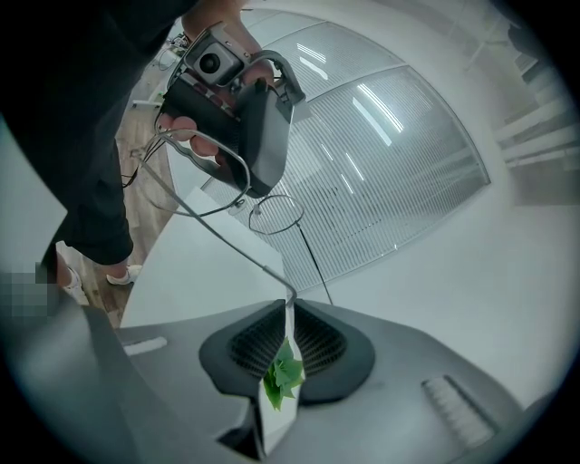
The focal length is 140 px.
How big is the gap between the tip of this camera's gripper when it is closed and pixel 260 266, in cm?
48.0

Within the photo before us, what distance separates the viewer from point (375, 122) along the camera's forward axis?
58.9 cm

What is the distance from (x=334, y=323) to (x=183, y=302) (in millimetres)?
351

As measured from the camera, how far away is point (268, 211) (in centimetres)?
80.4

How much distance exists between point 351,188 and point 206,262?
2.391ft

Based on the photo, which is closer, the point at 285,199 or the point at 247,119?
the point at 247,119

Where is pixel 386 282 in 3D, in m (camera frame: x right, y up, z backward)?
(0.487, -0.260, -0.582)

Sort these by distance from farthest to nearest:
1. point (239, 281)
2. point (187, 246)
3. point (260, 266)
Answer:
point (260, 266), point (239, 281), point (187, 246)

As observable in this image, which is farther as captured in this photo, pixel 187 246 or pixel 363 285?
pixel 363 285

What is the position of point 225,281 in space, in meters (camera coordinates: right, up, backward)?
(-0.203, -0.160, -0.392)

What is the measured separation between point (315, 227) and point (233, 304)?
1.788 feet

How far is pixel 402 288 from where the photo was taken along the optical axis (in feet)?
1.713

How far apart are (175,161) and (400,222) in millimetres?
1763

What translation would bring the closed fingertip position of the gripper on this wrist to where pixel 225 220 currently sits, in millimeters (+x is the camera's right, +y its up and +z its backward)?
(-258, 94, -422)

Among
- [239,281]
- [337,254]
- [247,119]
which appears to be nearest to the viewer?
[247,119]

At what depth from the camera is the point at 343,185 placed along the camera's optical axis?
68.4cm

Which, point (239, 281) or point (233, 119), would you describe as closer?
point (233, 119)

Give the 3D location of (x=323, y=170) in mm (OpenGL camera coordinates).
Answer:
(182, 328, -703)

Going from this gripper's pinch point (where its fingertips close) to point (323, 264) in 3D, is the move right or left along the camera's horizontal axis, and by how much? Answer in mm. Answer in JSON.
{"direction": "right", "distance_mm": 195}

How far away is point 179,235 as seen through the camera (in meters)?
0.325

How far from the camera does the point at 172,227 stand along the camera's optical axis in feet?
1.029

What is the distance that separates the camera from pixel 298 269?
790 mm

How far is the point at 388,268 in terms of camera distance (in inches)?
24.03

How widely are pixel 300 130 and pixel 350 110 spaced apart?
0.331 meters

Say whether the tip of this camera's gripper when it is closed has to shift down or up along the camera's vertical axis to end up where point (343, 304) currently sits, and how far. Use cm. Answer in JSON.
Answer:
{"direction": "down", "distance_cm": 33.4}

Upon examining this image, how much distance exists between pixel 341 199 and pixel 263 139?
0.694 metres

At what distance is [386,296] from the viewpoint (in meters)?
0.546
